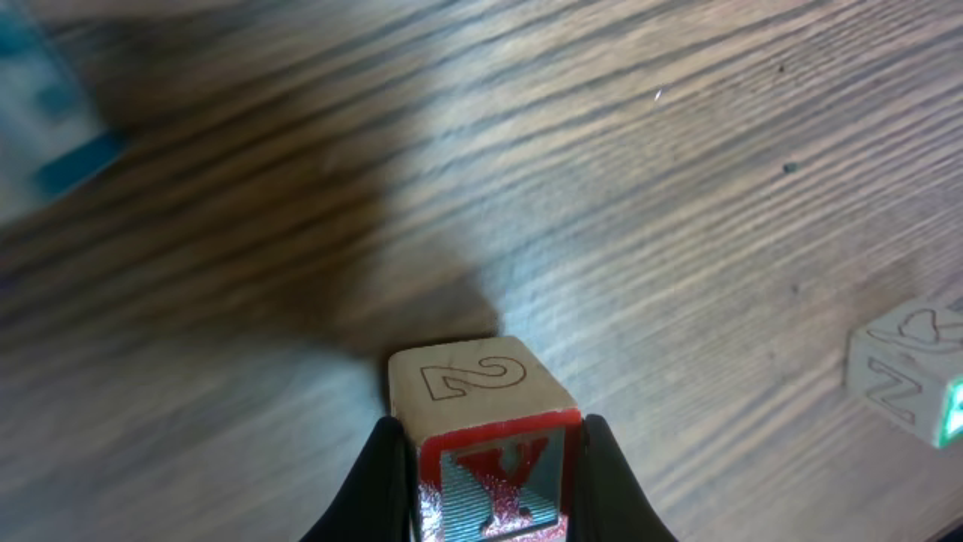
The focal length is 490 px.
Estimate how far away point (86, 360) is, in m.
0.09
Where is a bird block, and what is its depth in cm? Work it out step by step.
Pixel: (489, 416)
Edge pixels: (415, 449), (578, 434)
Size in the image = sqrt((578 - 415)^2 + (449 - 434)^2) = 164 px
Real size: about 2.9 cm
Distance = focal length * real size / size in the image = 490 * 2.9 / 164 = 8.7 cm
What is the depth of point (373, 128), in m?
0.09
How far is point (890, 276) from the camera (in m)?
0.16
